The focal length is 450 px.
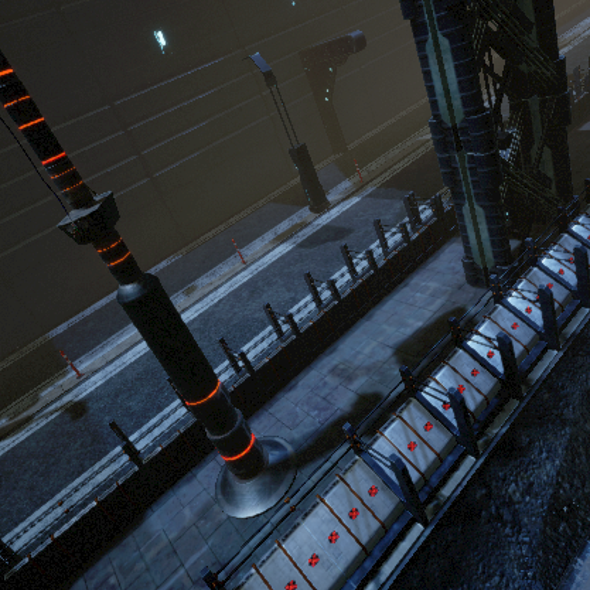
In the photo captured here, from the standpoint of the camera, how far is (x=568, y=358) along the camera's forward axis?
24.3 feet

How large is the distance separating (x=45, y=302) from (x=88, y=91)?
7.51 metres

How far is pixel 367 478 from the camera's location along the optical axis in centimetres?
623

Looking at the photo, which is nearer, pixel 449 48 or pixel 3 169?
pixel 449 48

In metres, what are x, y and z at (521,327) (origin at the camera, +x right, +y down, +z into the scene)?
(3.80, 0.52, 7.50)

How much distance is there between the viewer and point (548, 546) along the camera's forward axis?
6.15 meters

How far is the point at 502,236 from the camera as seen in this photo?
325 inches

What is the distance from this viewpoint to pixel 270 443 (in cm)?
801

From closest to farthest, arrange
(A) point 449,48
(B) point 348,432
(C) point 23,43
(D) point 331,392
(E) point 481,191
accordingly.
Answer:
1. (B) point 348,432
2. (A) point 449,48
3. (E) point 481,191
4. (D) point 331,392
5. (C) point 23,43

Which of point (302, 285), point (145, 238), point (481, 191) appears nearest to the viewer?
point (481, 191)

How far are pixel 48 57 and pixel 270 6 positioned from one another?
9.22 metres

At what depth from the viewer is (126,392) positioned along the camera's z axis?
37.2 feet

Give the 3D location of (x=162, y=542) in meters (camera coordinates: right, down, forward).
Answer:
(-2.05, 3.81, 7.47)

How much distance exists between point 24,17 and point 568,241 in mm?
16607

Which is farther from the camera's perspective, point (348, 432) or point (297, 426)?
point (297, 426)

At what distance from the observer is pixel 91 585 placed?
736cm

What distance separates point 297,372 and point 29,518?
18.7ft

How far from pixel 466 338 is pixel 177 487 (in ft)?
18.1

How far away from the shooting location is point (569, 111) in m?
8.49

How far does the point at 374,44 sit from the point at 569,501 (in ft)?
71.4

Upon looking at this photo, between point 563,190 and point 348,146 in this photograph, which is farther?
point 348,146

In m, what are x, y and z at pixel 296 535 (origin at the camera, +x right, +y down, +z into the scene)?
(0.03, 2.95, 5.87)

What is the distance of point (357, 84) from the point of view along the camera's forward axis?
21.7 meters
